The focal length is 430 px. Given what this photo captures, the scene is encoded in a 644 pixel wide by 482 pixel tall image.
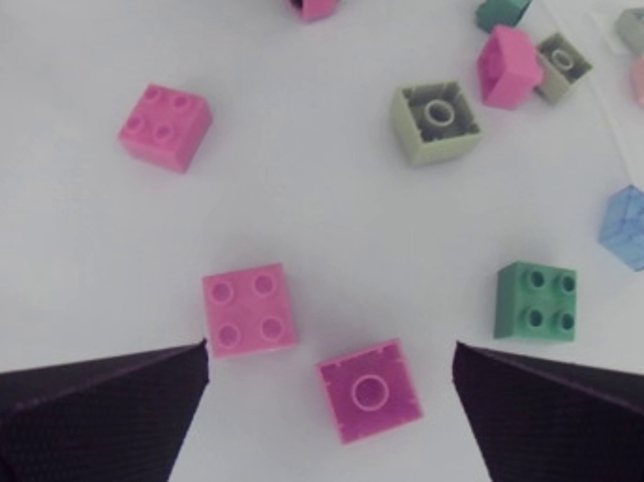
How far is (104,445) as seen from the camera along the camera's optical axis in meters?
0.058

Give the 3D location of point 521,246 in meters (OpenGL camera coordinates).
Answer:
(0.093, -0.003, -0.185)

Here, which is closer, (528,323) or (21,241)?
(528,323)

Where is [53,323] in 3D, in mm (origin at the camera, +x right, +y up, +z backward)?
(-124, -38, -167)

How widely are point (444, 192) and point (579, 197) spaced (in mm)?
78

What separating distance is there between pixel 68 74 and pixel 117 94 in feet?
0.144

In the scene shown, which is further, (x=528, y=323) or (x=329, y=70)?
(x=329, y=70)

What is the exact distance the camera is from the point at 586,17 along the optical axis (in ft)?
0.769

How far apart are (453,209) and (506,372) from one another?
120mm

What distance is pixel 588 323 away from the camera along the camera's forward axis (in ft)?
0.576

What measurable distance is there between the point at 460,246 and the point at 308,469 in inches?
4.57

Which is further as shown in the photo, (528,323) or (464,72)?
(464,72)

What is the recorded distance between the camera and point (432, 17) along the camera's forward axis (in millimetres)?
221

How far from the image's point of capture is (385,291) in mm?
177

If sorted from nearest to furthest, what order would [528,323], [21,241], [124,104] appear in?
[528,323] < [21,241] < [124,104]

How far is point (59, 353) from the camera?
16.3cm

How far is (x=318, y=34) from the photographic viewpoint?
213 mm

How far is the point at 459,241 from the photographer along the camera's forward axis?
7.25 inches

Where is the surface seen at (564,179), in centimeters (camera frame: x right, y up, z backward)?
(12.6, 3.3, -19.6)

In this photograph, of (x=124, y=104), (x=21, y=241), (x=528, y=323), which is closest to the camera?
(x=528, y=323)

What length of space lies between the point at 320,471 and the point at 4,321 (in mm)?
165

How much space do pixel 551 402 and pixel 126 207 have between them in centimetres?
18.2

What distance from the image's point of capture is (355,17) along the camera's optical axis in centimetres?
21.8
